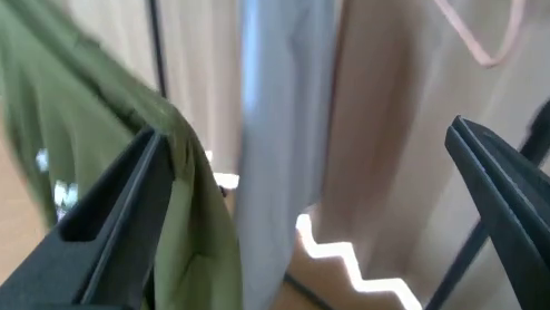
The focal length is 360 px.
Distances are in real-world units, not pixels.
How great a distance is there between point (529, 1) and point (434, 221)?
1.599 ft

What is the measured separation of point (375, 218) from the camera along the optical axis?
3.070ft

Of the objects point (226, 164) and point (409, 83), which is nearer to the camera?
point (409, 83)

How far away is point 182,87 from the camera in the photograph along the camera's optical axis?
3.731 feet

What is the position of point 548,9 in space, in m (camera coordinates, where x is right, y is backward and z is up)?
(0.395, -0.494, 0.210)

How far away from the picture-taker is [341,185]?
0.955 metres

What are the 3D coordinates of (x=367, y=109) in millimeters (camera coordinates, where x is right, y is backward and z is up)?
(205, -782, 99)

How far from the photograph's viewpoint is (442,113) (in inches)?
26.67

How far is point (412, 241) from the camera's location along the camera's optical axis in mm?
893

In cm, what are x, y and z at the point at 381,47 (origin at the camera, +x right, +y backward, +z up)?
(20.9, -69.2, 21.0)

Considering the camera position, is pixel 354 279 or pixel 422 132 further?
pixel 354 279

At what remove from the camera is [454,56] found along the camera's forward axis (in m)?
0.611

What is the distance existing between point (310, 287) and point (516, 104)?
701 millimetres

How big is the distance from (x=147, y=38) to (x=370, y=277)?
0.975m

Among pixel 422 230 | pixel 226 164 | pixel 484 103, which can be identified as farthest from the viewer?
pixel 226 164

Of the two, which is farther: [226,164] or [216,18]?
[226,164]

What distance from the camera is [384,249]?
38.18 inches

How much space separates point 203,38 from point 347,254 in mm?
748

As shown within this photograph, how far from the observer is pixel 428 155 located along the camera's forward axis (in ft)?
2.437

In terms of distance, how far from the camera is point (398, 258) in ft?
3.137

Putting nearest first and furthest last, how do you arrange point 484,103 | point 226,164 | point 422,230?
1. point 484,103
2. point 422,230
3. point 226,164

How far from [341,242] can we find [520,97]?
65.4 centimetres

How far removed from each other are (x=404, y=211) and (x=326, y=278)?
1.065 feet
